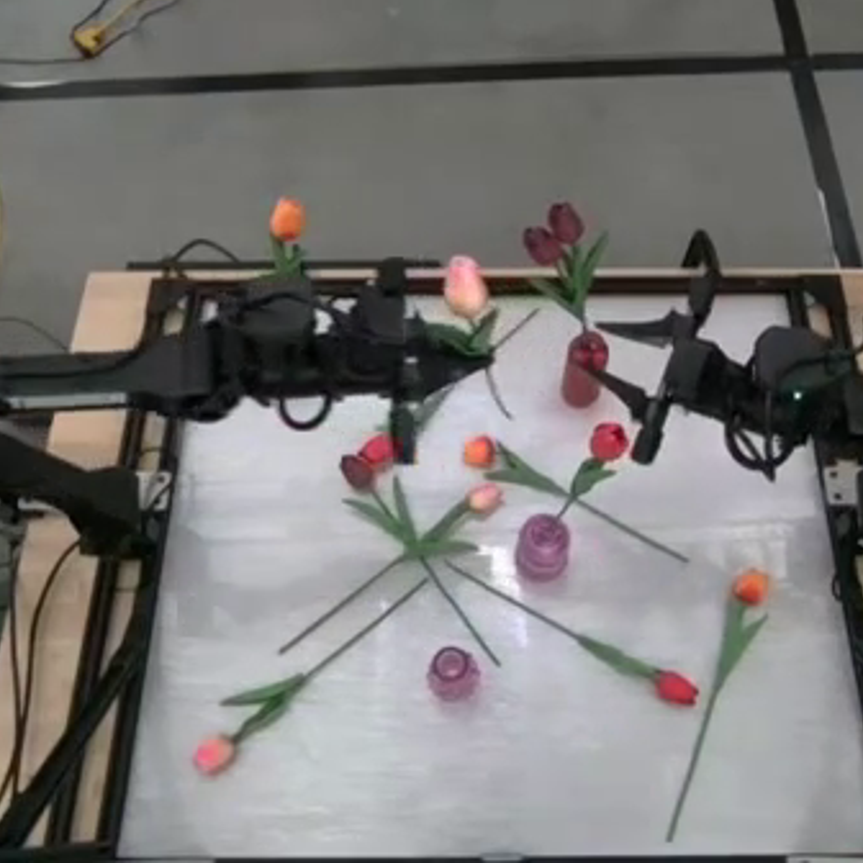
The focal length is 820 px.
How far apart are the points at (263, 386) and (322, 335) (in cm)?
6.7
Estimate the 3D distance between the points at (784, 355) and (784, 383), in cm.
2.3
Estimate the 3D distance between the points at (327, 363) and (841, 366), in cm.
42.6
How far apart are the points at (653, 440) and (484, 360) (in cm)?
17.3
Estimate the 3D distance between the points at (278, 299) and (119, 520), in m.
0.409
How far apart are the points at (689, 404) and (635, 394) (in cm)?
7.1
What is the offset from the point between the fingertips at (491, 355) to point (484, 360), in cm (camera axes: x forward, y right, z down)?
-0.7, -0.7, 0.5
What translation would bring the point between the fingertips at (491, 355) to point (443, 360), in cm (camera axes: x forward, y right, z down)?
-2.2, -4.3, 0.6
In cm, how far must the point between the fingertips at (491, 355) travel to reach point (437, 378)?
5.3
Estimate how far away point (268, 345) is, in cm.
63.5
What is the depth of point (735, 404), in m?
0.747
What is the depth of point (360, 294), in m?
0.671
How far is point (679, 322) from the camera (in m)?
0.774
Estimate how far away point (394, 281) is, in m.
0.729
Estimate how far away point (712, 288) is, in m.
0.767
